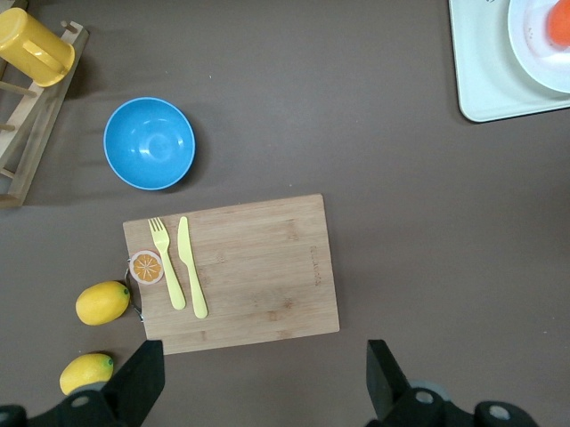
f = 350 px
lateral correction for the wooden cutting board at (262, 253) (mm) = 32 left
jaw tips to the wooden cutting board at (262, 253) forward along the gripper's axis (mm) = 401
